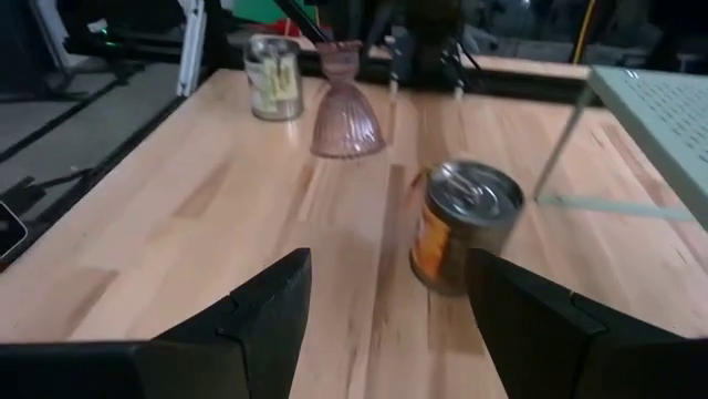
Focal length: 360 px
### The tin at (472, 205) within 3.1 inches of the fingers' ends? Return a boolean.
false

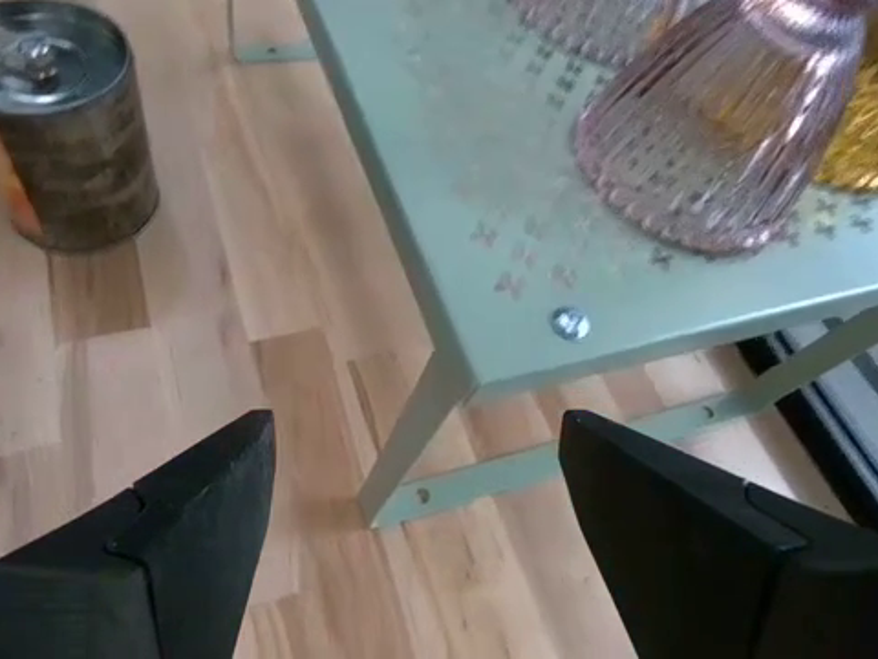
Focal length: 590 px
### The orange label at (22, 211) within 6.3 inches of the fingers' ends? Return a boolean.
false

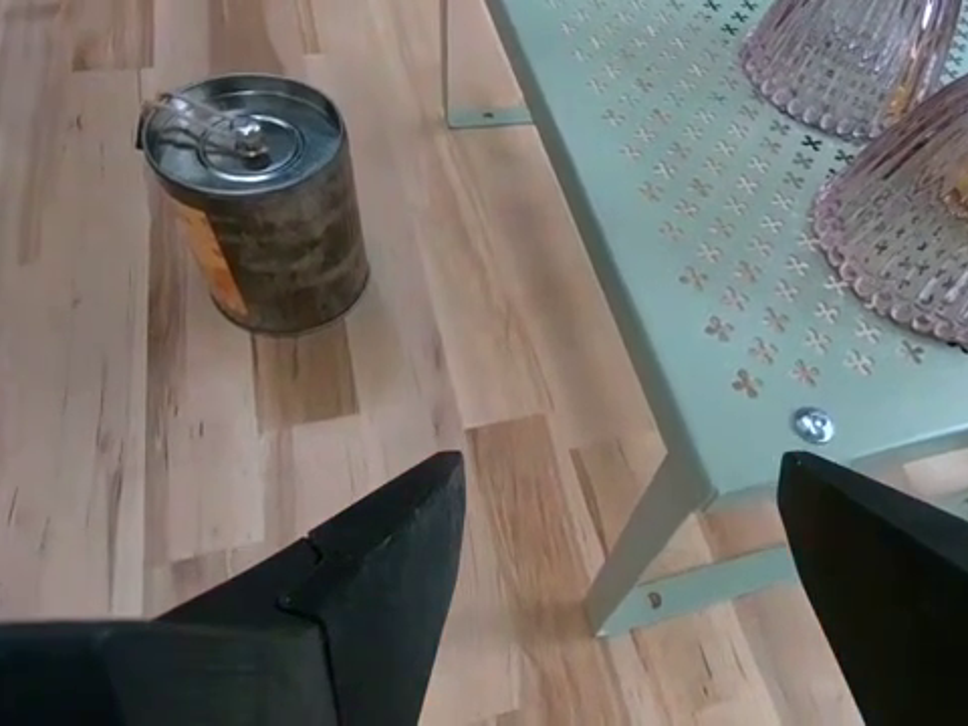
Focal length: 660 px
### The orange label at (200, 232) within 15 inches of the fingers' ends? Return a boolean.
true

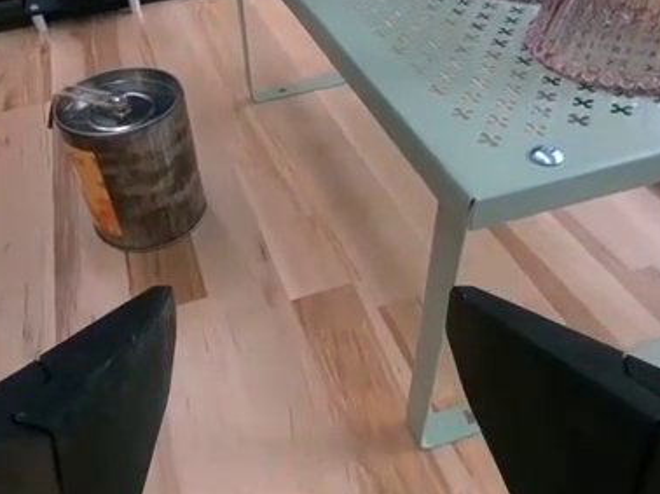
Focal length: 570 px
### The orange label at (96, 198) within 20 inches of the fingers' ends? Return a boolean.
true

